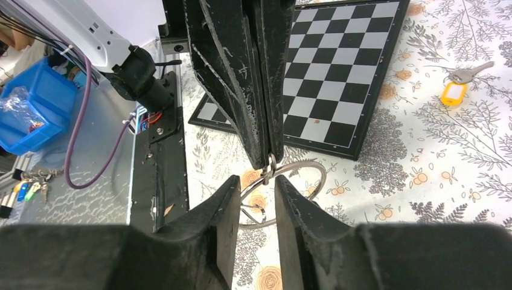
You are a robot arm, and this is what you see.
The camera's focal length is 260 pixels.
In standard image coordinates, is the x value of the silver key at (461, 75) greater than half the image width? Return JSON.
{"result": "yes"}
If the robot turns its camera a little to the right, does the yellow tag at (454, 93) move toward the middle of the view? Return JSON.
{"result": "yes"}
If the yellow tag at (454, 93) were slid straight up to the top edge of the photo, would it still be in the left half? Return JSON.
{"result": "no"}
